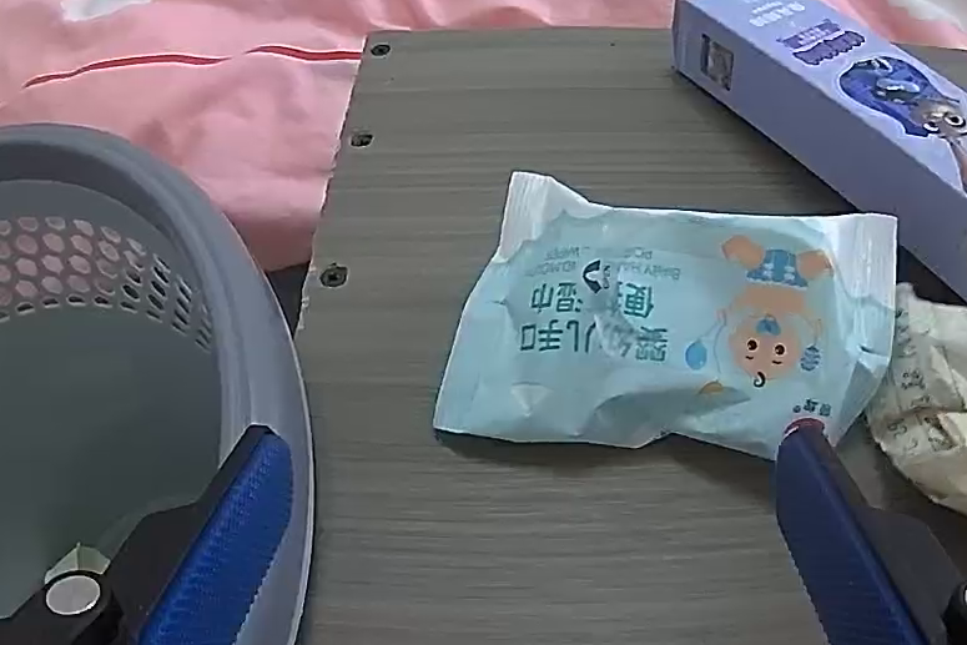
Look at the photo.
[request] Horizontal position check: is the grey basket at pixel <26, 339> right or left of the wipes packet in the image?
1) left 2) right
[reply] 1
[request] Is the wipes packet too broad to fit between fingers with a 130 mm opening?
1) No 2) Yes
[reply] 1
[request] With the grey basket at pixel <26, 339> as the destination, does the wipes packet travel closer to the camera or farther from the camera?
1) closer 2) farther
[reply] 2
